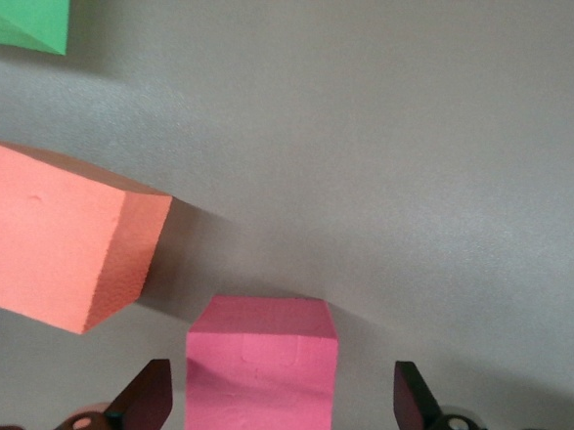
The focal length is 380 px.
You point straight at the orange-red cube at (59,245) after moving 0.084 m left and 0.061 m up.
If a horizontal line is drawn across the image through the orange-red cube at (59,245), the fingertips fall below it.
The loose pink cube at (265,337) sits 0.027 m from the gripper's fingertips.
